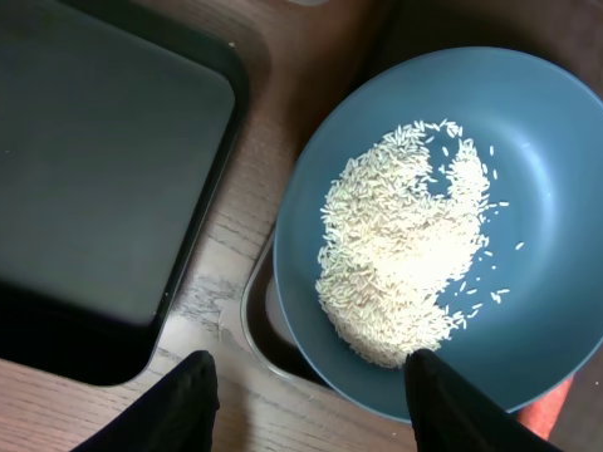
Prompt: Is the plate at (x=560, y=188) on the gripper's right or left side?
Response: Right.

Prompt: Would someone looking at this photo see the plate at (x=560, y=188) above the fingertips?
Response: Yes.

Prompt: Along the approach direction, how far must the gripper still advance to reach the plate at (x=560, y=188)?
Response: 6.2 in.

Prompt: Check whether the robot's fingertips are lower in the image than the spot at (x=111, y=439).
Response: No.

